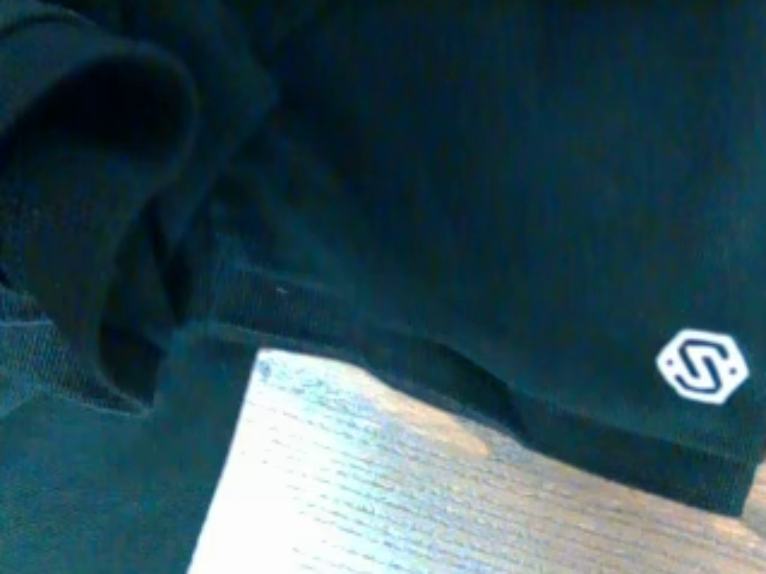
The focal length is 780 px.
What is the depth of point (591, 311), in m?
0.179
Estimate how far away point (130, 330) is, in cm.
14.7
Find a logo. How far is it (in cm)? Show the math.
Position in the image: (702, 361)
Edges: (677, 392), (732, 337)
Size in the image = sqrt((732 - 677)^2 + (392 - 337)^2) = 78 px
True size: about 1.8 cm
Distance = focal length * true size / size in the image = 780 * 1.8 / 78 = 18.0 cm
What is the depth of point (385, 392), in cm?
19.4
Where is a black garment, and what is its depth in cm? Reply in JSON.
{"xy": [428, 152], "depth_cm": 17.1}
